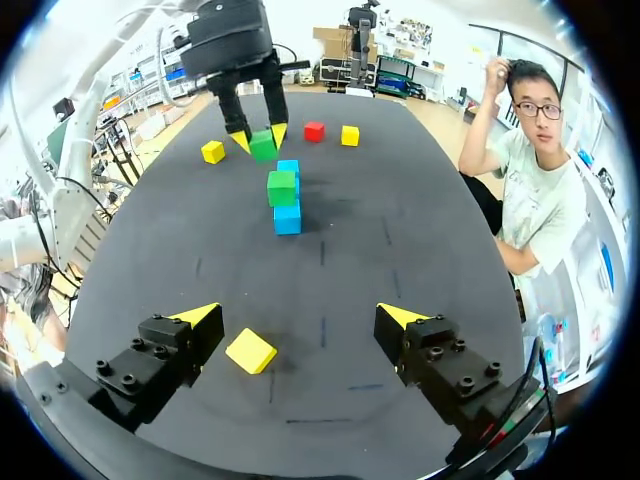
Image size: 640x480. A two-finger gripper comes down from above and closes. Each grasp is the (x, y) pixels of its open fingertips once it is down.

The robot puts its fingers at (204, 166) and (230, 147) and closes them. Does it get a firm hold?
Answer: Yes

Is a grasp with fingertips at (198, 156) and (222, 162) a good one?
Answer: Yes

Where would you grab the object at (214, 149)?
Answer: [[202, 164], [227, 147]]

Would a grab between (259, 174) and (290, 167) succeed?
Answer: No

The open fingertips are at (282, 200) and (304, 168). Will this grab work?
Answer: No

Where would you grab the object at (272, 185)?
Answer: [[255, 193], [315, 190]]

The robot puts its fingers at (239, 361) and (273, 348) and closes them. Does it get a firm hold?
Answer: No

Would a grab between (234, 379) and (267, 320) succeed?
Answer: Yes

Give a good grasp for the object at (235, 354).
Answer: [[234, 335], [278, 370]]

